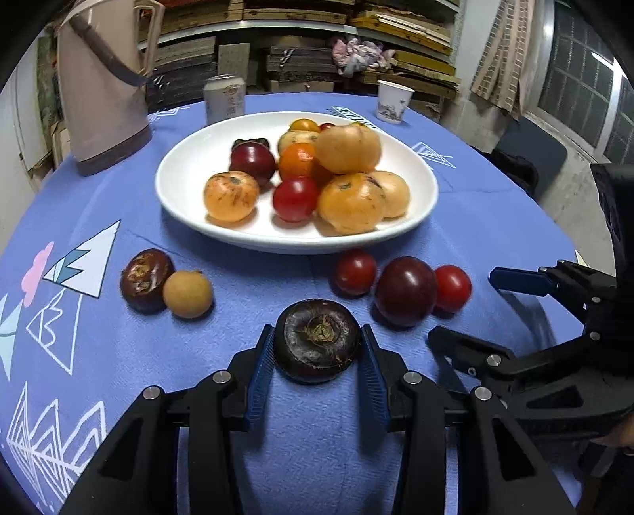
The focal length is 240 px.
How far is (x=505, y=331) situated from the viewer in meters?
0.141

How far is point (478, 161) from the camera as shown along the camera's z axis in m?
0.355

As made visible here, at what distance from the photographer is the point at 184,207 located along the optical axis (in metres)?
0.163

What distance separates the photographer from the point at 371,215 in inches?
5.71

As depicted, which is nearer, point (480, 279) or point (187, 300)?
point (187, 300)

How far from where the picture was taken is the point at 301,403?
10.7 centimetres

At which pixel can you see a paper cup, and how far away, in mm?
(393,101), 374 mm

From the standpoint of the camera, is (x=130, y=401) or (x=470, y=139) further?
(x=470, y=139)

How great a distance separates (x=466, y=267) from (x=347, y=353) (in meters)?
0.137

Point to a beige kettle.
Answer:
[101,87]

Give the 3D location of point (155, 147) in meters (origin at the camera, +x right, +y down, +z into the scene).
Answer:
(-0.251, -0.190, 0.281)

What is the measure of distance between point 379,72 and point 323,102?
0.930 m

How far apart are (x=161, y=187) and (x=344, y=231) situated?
0.139 meters

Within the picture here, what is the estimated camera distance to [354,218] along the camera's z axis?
0.145 metres

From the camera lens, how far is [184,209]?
0.160m

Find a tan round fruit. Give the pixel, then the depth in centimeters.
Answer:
[187,293], 11.5 centimeters

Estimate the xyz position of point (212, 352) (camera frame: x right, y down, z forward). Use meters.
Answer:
(-0.057, 0.045, 0.118)

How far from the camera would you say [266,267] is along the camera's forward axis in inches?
6.19

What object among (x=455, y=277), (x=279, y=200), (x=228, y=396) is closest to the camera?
(x=228, y=396)

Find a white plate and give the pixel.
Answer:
(190,166)

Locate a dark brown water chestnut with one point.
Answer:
[317,340]

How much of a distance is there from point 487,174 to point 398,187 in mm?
291
